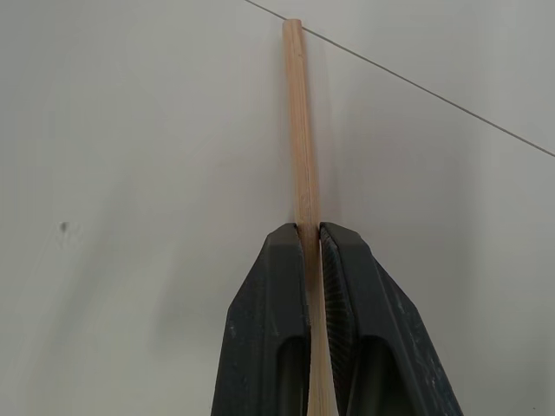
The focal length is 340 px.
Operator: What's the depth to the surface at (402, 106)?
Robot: That's 0.120 metres.
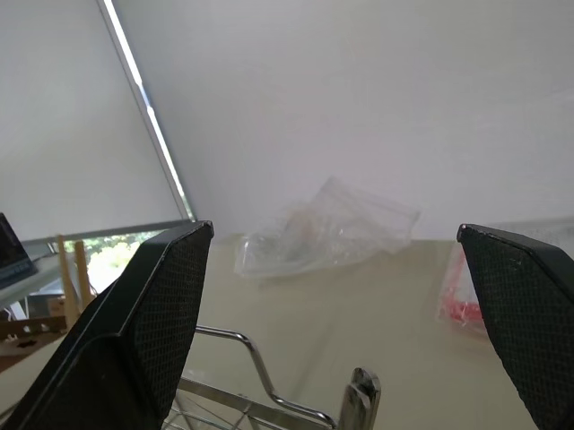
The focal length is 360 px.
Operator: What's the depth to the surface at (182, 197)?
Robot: That's 0.981 metres.
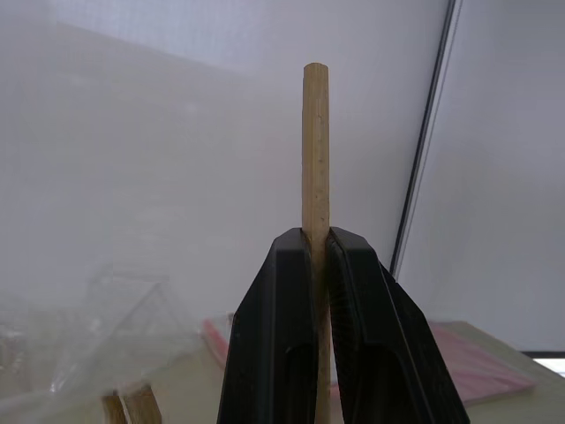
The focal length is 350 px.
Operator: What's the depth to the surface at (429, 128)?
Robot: That's 0.786 metres.
